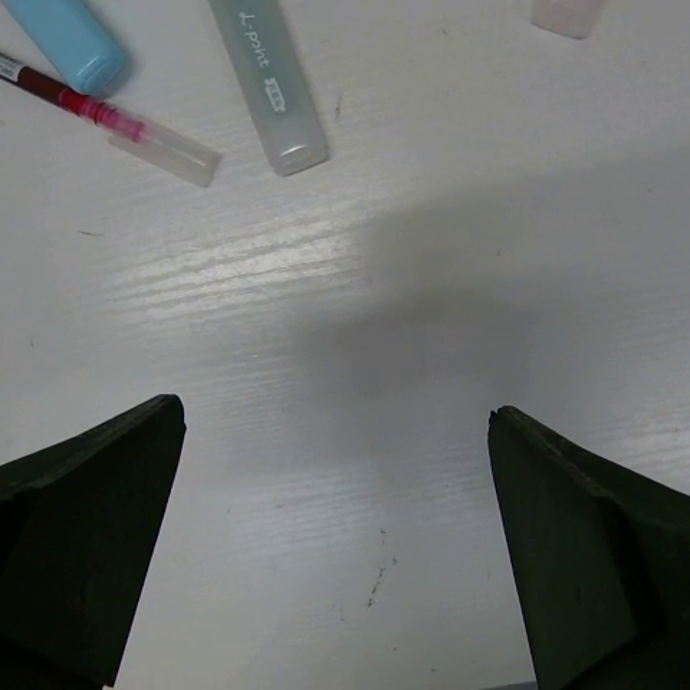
the rounded light-blue marker seen at (88, 58) L-R distance from jaws = left by 95 mm
the frosted grey-green marker seen at (255, 29) left or right of hand = left
the pink marker seen at (143, 137) lateral side = left
